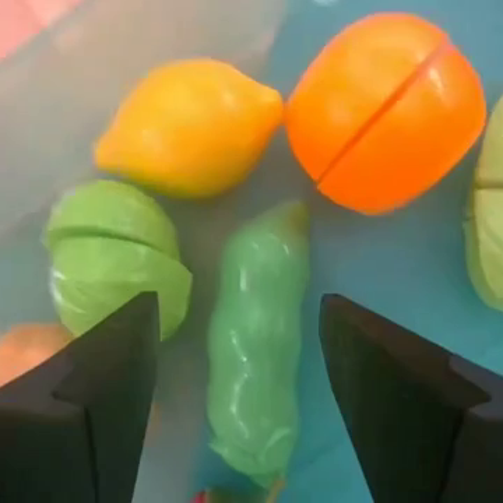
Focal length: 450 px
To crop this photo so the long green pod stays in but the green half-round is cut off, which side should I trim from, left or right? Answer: left
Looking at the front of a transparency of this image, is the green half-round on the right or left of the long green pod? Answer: left
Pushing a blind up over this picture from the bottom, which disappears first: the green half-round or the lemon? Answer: the green half-round
